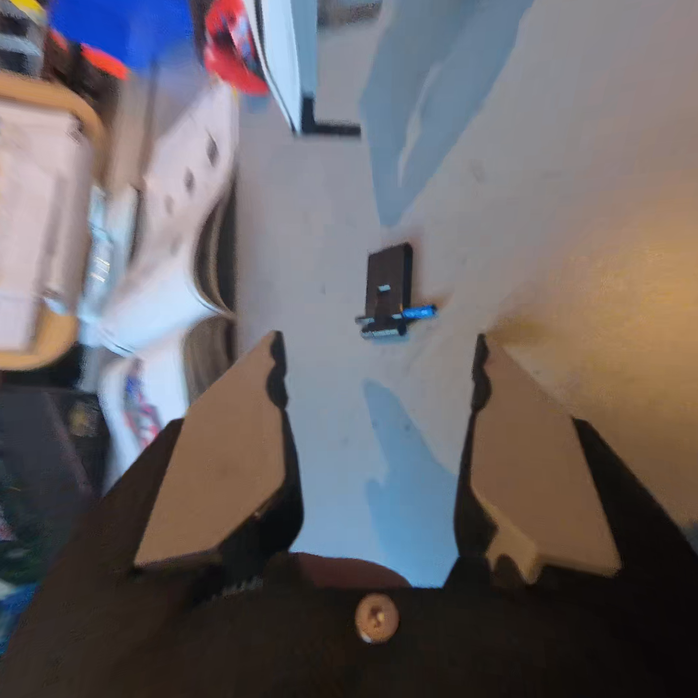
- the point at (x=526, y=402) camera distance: 9 cm
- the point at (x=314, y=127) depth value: 16 cm
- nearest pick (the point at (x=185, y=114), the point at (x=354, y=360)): the point at (x=354, y=360)
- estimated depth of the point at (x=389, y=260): 18 cm
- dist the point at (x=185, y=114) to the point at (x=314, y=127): 37 cm
